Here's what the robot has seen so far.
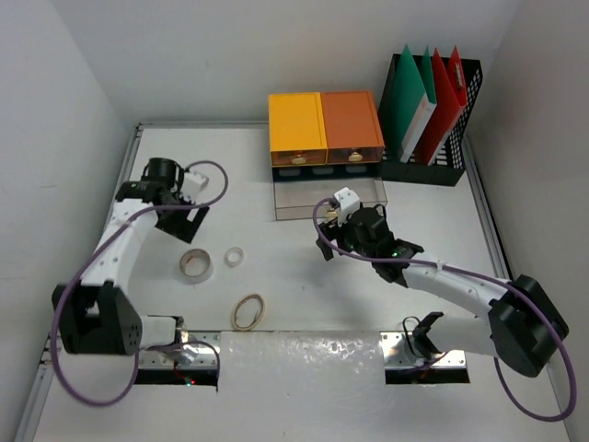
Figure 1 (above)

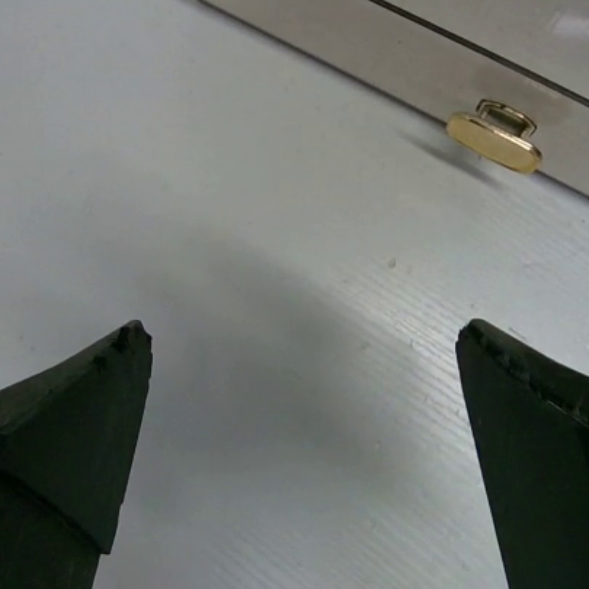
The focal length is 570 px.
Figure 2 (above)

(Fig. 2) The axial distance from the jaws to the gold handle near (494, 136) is 9.2 cm.
